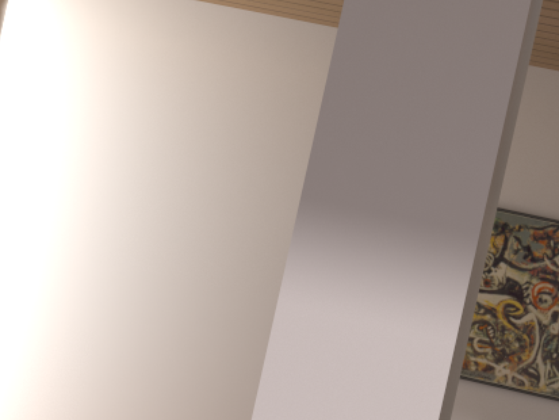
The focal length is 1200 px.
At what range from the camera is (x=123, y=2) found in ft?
19.5

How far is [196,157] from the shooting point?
5.79 m

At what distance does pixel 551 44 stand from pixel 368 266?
2.64m

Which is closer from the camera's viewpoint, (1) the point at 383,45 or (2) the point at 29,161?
(1) the point at 383,45

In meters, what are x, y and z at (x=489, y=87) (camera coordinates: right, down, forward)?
(0.45, -0.26, 2.57)

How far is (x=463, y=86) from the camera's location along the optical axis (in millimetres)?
2579

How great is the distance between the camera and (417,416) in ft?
8.34

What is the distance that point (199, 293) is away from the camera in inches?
226

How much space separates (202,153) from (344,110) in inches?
125

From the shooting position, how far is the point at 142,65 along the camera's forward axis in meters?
5.88

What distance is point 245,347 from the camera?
5656 mm

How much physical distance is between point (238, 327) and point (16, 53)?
173 centimetres

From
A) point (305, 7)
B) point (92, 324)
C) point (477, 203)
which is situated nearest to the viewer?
point (477, 203)

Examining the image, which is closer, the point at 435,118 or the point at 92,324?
the point at 435,118

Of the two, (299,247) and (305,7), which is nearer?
(299,247)

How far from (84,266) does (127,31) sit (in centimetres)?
114

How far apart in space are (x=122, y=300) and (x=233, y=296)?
1.78 feet

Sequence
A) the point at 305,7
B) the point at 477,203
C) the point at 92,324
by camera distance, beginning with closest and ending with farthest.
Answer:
the point at 477,203 → the point at 305,7 → the point at 92,324

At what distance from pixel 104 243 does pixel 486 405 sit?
197cm

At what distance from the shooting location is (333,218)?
2.62 m

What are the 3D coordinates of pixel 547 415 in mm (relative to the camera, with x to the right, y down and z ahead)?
(1212, 928, 5316)

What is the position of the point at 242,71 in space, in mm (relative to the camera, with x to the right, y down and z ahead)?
(-167, -653, 5770)

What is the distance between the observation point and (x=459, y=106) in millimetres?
2578
